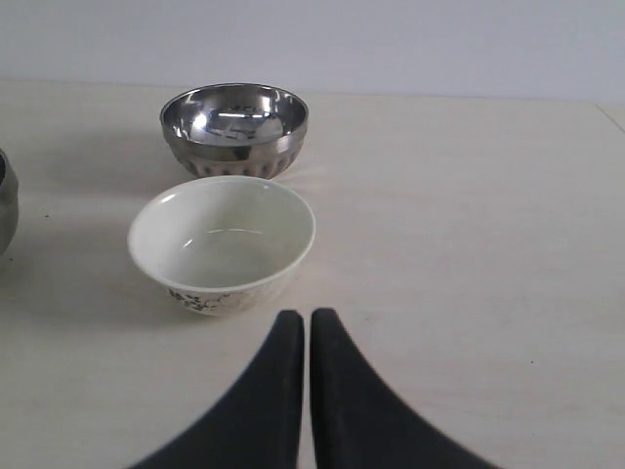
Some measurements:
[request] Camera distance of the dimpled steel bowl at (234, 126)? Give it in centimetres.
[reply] Around 49.1 centimetres
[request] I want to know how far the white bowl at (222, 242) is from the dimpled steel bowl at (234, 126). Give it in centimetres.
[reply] Around 15.0 centimetres
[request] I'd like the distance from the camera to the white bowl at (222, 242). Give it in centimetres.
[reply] Around 39.2 centimetres
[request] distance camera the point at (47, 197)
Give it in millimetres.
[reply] Around 449 millimetres
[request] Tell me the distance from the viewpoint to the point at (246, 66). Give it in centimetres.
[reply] Around 65.1 centimetres
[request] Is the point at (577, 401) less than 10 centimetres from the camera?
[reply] No
